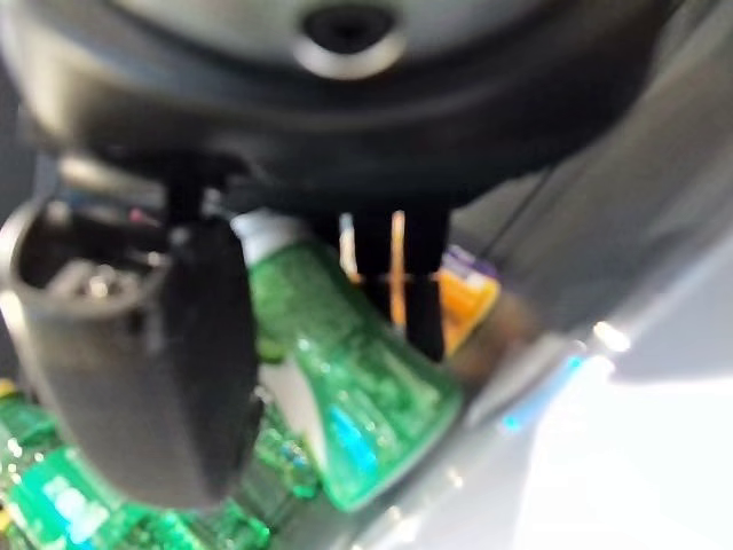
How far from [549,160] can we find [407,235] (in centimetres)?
6.8

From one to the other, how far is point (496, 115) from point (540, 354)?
0.092m

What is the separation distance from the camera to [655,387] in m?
0.083

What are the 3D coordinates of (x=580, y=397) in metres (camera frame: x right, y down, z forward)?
(0.058, 0.030, 0.093)

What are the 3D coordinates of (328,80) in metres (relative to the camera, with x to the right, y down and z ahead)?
(-0.005, -0.027, 0.046)

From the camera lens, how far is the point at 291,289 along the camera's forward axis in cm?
9.4

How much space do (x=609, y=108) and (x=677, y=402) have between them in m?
0.070

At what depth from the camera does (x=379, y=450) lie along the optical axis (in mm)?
89

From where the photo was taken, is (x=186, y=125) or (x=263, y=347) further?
(x=263, y=347)

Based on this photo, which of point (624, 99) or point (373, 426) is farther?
point (373, 426)

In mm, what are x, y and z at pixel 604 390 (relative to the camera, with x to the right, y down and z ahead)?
(62, 27, 90)

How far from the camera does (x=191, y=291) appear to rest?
0.051 meters

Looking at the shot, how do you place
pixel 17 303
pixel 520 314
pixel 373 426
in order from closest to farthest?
pixel 17 303
pixel 373 426
pixel 520 314

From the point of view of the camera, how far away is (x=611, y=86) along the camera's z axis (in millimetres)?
46

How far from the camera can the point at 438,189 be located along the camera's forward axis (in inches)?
2.46

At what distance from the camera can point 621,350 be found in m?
0.092

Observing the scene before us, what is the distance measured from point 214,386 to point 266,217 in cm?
5.5

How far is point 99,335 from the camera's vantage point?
4.5cm

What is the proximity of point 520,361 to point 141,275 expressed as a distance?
4.59 inches

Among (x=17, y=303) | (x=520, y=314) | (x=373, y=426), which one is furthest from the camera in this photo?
(x=520, y=314)

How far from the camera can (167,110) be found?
0.047 m

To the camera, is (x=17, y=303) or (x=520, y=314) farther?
(x=520, y=314)

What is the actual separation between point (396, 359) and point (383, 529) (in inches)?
2.60
